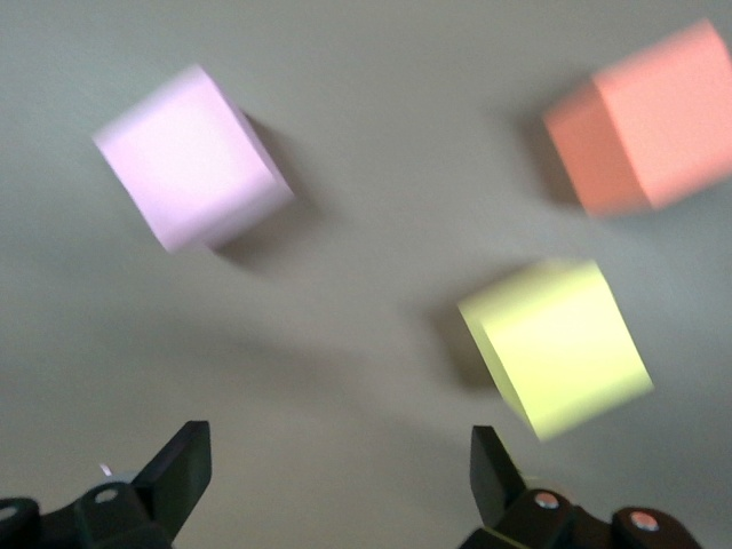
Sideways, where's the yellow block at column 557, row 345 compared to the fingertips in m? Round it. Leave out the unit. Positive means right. +0.10
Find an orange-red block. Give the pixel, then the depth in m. column 647, row 119, 0.21 metres
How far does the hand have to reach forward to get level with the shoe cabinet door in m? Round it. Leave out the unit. no shoe cabinet door visible
